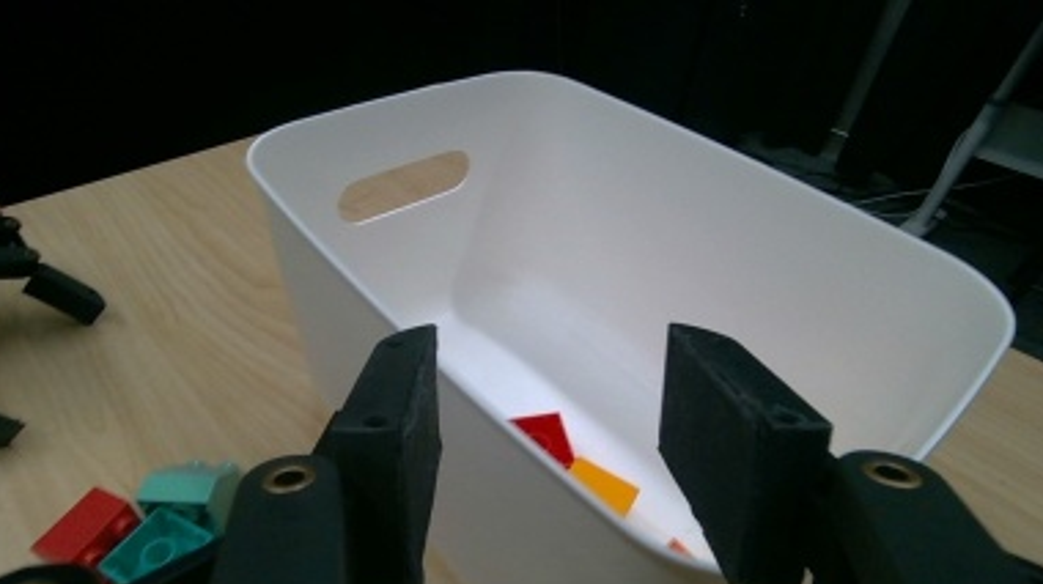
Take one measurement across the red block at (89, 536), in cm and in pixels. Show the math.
Real size ≈ 2.3 cm
Edges: (68, 514), (106, 554)
Size in the image = √((106 - 68)² + (554 - 514)²) = 55 px
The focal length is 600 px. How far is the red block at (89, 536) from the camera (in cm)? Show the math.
Depth = focal length · real size / size in the image = 600 · 2.3 / 55 = 25.1 cm
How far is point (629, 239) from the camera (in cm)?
32.8
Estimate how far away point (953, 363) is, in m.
0.209
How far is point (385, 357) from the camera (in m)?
0.089
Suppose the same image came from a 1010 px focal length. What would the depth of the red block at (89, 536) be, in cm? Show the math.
Depth = focal length · real size / size in the image = 1010 · 2.3 / 55 = 42.2 cm
